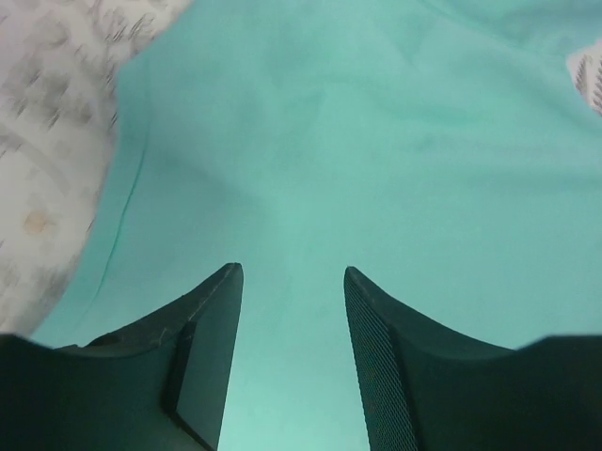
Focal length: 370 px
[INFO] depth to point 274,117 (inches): 8
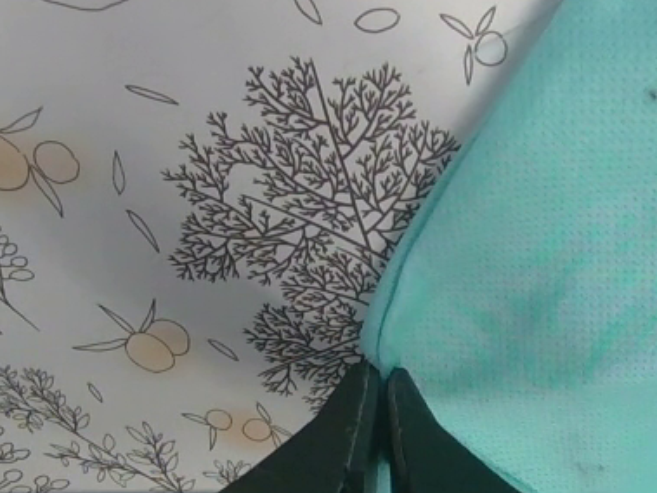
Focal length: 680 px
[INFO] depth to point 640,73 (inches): 5
